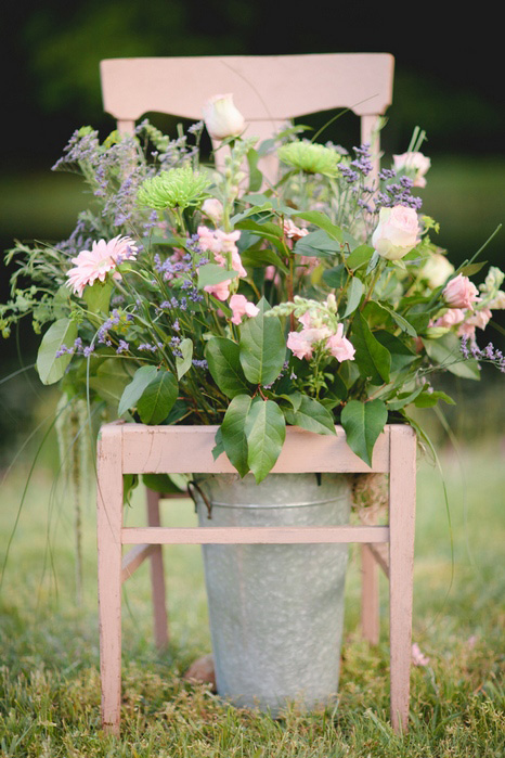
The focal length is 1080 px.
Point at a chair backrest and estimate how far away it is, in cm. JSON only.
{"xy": [253, 88], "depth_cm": 172.0}
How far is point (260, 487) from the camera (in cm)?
145.0
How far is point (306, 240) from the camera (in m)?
1.42
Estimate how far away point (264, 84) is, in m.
1.75
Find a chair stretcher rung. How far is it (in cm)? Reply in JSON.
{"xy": [256, 535], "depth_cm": 140.4}
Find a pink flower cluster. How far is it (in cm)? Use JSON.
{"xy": [221, 258], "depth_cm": 135.1}
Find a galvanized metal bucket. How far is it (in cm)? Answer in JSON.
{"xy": [274, 589], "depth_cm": 148.0}
